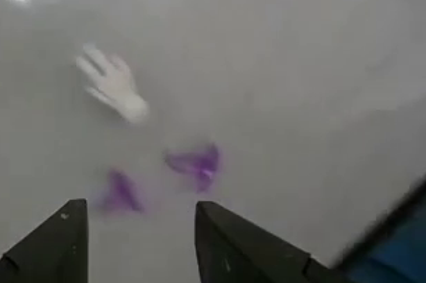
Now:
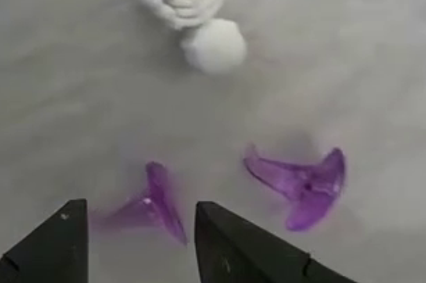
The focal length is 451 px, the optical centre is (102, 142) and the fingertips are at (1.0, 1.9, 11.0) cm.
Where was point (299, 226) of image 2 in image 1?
[202, 189]
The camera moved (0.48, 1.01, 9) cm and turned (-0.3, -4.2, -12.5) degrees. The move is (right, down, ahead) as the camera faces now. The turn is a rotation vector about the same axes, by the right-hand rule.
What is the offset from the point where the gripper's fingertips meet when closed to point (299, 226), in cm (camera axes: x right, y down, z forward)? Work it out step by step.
In image 1: (202, 189)
Lens distortion: small
With the camera's turn undone = (202, 189) rotated by (0.3, 4.2, 12.5) degrees = (224, 212)
Shift in x = 224 - 299 = -75 px
Pixels from centre = 224 - 102 = 122 px
Depth = (focal length * move right - pixels from centre * move ahead) / shift = (451 * 0.48 - 122 * 9) / (-75) = (216.48 - 1098) / (-75) = -881.52 / (-75) = 11.8 cm
Right of the camera = (x - centre x) * depth / focal length = (299 - 102) * 11.8 / 451 = 5.2 cm
Down from the camera = (y - centre y) * depth / focal length = (226 - 142) * 11.8 / 451 = 2.2 cm
Offset = (right, down, depth) - fingertips = (5.2, 2.2, 11.8) - (1.0, 1.9, 11.0) = (4.2, 0.3, 0.8) cm
Would closing now pinch that exact spot? maybe
